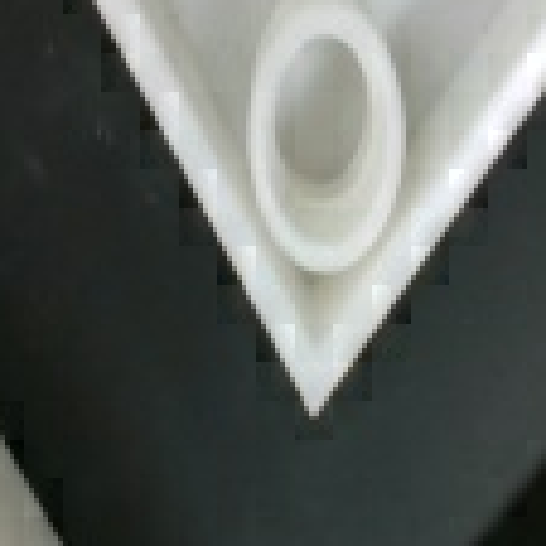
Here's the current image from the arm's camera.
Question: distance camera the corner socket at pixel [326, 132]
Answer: roughly 18.1 centimeters

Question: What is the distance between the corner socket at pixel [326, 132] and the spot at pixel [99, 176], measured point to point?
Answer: roughly 5.6 centimeters

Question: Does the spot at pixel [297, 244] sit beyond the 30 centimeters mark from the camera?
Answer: no

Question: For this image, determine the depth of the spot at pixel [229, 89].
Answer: roughly 17.8 centimeters

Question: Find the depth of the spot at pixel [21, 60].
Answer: roughly 18.3 centimeters

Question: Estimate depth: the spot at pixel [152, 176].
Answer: roughly 18.8 centimeters

